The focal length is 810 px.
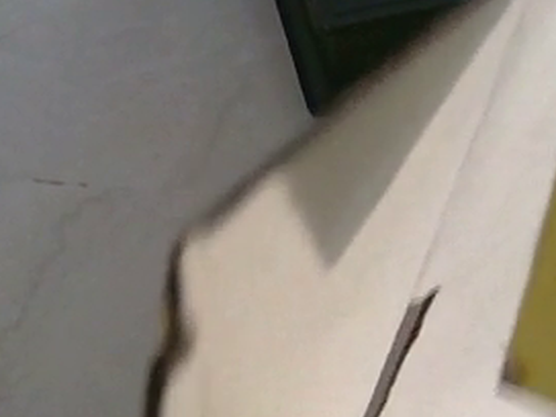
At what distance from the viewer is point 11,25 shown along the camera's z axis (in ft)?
0.888

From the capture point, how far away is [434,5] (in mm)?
225

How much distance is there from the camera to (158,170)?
0.247 m

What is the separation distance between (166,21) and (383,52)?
3.06 inches

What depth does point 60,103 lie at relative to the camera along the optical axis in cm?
25.8

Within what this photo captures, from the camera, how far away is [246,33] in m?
0.270

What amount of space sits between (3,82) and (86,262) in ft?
0.234

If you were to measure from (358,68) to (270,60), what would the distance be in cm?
3.5

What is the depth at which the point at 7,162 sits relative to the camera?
24.8cm

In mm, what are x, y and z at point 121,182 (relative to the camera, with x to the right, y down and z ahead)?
(-48, -8, 245)

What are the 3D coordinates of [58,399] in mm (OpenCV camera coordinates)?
(-61, 53, 215)

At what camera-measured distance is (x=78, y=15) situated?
0.273 metres

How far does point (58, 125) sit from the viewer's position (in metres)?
0.254

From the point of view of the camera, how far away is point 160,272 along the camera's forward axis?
232 millimetres

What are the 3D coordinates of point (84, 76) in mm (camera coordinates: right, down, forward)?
(-63, -43, 262)
